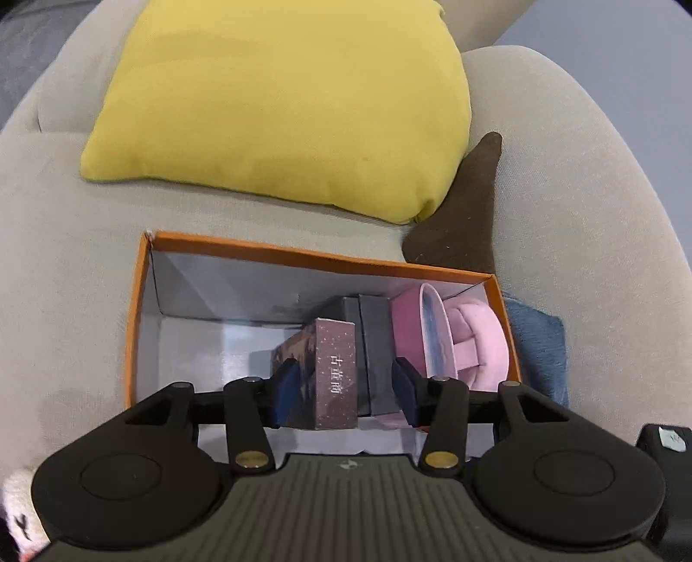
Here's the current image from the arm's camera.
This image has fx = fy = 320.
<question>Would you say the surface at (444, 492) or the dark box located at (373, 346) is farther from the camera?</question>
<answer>dark box located at (373, 346)</answer>
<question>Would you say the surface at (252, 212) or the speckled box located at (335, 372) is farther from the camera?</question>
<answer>surface at (252, 212)</answer>
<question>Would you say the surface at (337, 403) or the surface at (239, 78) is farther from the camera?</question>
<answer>surface at (239, 78)</answer>
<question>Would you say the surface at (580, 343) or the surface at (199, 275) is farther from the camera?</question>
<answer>surface at (580, 343)</answer>
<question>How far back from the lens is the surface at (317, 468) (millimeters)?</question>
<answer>58</answer>
